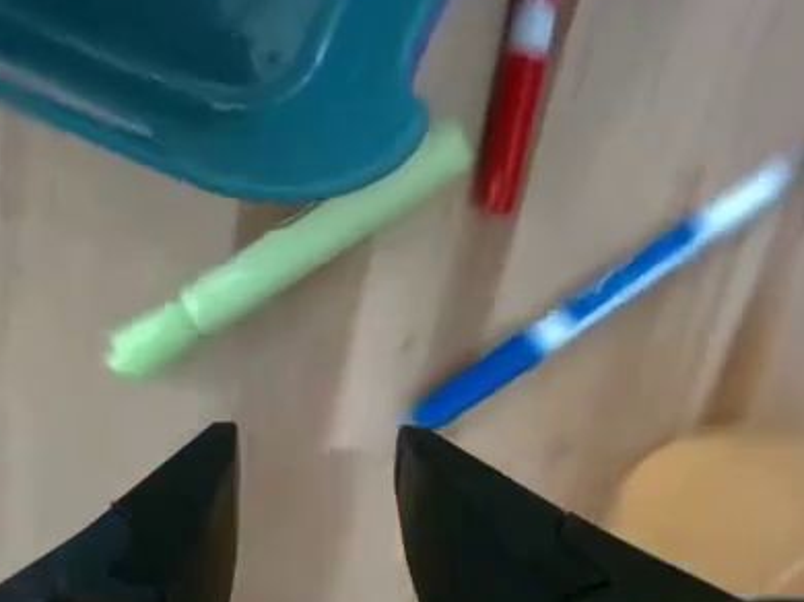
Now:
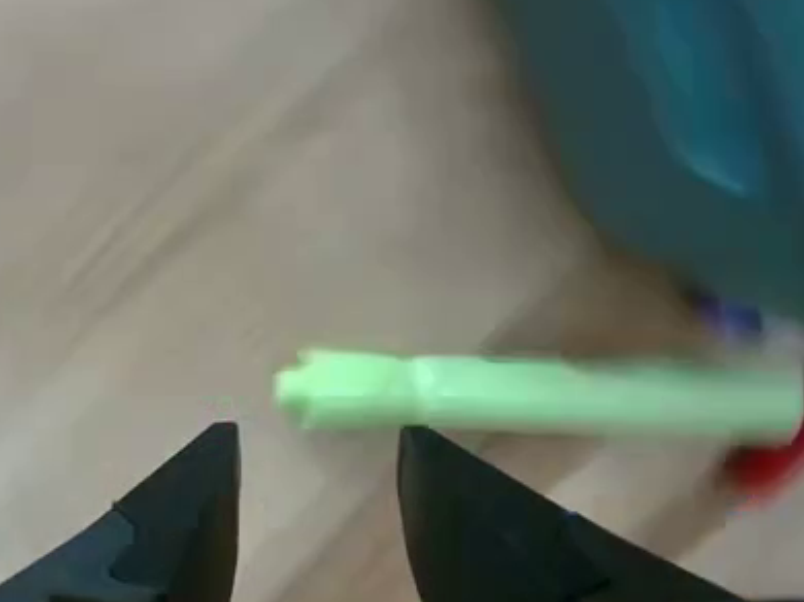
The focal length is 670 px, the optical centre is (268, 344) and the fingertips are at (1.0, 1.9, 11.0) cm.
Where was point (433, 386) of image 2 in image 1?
[199, 308]
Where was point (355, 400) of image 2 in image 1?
[152, 344]
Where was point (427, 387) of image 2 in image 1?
[196, 312]
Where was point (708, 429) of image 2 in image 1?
[423, 194]
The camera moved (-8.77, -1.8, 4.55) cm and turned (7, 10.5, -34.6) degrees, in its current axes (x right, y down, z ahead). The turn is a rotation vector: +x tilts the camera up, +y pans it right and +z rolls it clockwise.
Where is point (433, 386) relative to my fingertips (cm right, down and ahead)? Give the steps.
Match in image 1: (199, 308)
Lens distortion: small
Without the rotation = (199, 308) rotated by (-7, -10.5, 34.6) degrees = (89, 315)
Shift in x = 89 - 433 = -344 px
Pixels from centre = 89 - 268 = -179 px
Depth = (focal length × move right - pixels from centre × move ahead) / shift = (670 × (-8.77) - (-179) × 4.55) / (-344) = (-5875.9 - (-814.45)) / (-344) = -5061.45 / (-344) = 14.7 cm
Right of the camera = (x - centre x) × depth / focal length = (433 - 268) × 14.7 / 670 = 3.6 cm
Down from the camera = (y - centre y) × depth / focal length = (386 - 344) × 14.7 / 670 = 0.9 cm
Offset = (right, down, depth) - fingertips = (3.6, 0.9, 14.7) - (1.0, 1.9, 11.0) = (2.6, -1.0, 3.7) cm
Would the fingertips close on that exact spot? no
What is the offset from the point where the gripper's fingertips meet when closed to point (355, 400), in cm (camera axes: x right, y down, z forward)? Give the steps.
Match in image 1: (152, 344)
Lens distortion: small
Without the rotation = (152, 344) rotated by (-7, -10.5, 34.6) degrees = (25, 317)
Shift in x = 25 - 355 = -330 px
Pixels from centre = 25 - 268 = -243 px
Depth = (focal length × move right - pixels from centre × move ahead) / shift = (670 × (-8.77) - (-243) × 4.55) / (-330) = (-5875.9 - (-1105.65)) / (-330) = -4770.25 / (-330) = 14.5 cm
Right of the camera = (x - centre x) × depth / focal length = (355 - 268) × 14.5 / 670 = 1.9 cm
Down from the camera = (y - centre y) × depth / focal length = (400 - 344) × 14.5 / 670 = 1.2 cm
Offset = (right, down, depth) - fingertips = (1.9, 1.2, 14.5) - (1.0, 1.9, 11.0) = (0.9, -0.7, 3.5) cm
Would the fingertips close on that exact spot? no
